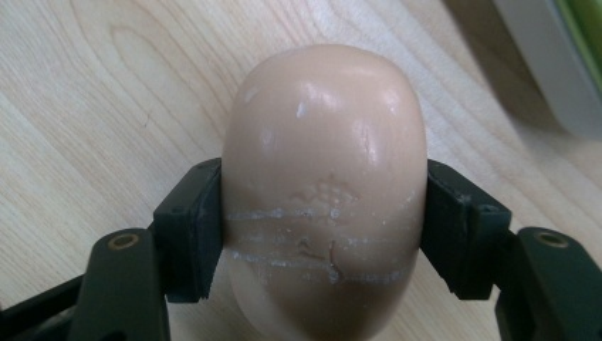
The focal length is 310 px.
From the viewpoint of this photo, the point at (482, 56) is 10.9 cm away.
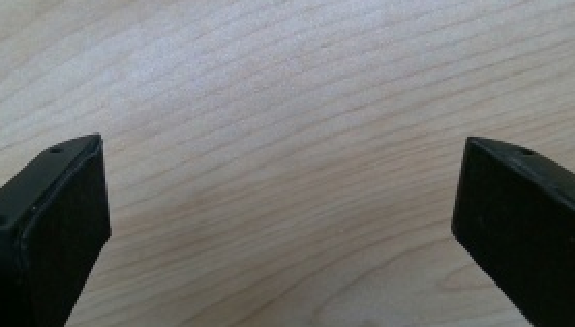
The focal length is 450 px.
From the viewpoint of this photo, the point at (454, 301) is 14.9 cm away.
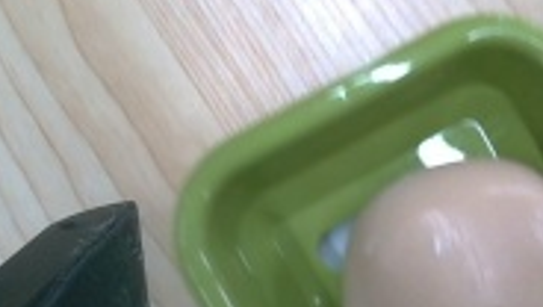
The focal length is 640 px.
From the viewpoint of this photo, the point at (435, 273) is 12.3 cm away.
